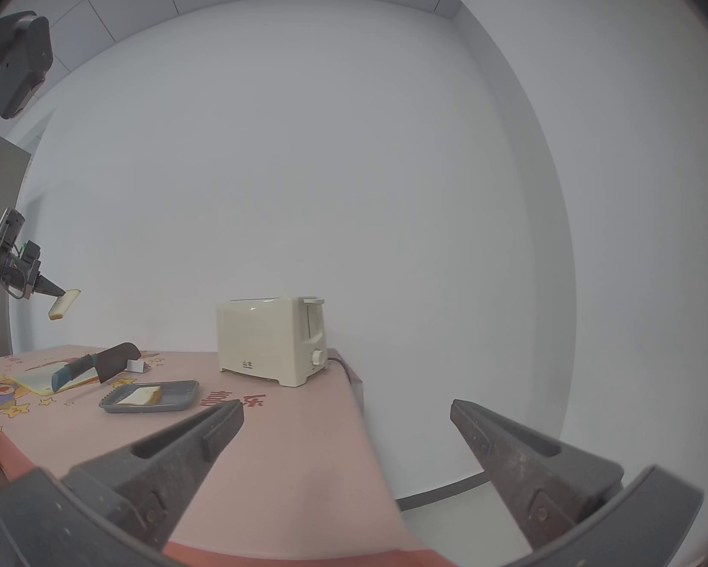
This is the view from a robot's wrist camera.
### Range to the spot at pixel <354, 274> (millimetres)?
670mm

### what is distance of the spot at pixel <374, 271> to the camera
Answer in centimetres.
67.7cm

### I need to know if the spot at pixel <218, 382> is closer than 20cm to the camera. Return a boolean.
false

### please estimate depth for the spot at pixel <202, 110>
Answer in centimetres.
65.2cm

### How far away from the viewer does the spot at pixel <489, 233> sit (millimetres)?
735mm

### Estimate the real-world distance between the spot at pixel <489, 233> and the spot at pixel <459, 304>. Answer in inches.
11.5in

